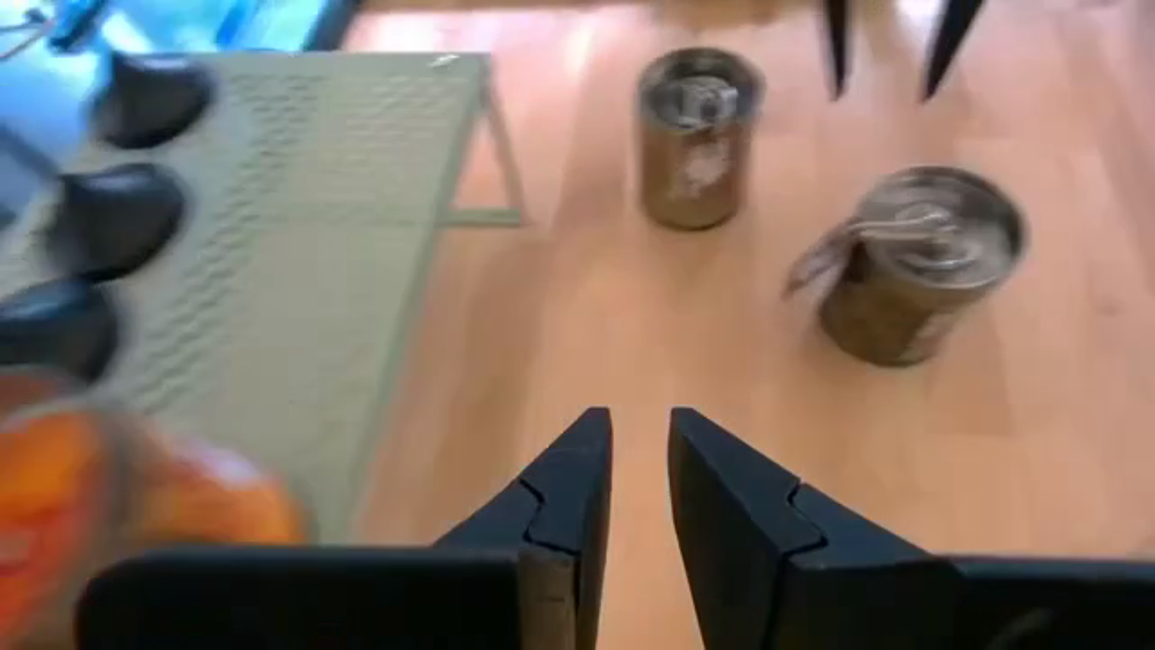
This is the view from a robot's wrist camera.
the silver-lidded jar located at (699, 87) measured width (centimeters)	6.3
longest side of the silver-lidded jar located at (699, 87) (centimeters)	11.2
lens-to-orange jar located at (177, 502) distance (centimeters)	14.4
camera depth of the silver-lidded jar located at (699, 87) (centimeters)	34.6
